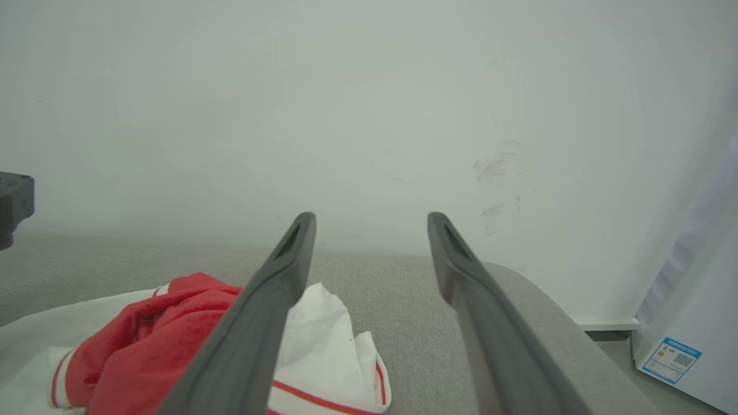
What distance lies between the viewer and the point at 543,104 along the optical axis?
518 millimetres

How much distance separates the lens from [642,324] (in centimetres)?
72.0

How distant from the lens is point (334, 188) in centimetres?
54.7

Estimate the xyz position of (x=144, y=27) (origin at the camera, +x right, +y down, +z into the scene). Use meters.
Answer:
(-0.356, -0.283, 0.428)

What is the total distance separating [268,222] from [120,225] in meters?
0.29

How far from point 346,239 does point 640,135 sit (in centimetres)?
64.7

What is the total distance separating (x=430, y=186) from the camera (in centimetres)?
56.1

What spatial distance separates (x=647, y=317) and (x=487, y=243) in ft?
1.75

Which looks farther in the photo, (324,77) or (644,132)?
(644,132)

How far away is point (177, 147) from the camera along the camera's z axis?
1.634 feet

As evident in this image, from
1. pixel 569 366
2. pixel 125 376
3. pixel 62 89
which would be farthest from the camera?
pixel 62 89

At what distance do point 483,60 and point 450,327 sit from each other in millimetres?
442

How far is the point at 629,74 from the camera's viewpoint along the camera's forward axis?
1.668 feet

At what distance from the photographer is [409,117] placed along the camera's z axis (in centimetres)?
50.9

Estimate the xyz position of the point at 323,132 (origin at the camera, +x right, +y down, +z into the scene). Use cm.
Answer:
(-8.0, -13.1, 50.8)

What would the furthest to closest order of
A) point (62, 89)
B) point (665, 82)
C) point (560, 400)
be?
point (665, 82)
point (62, 89)
point (560, 400)

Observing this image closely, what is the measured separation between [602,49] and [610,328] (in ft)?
2.35

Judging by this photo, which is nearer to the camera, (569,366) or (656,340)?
(569,366)

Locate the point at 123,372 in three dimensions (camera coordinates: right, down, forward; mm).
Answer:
(-118, 81, 129)

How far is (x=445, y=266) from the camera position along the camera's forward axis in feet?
0.27

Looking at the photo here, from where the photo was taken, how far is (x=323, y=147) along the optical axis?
1.695 ft

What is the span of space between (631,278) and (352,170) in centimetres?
77.4

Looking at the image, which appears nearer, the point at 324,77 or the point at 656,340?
the point at 324,77
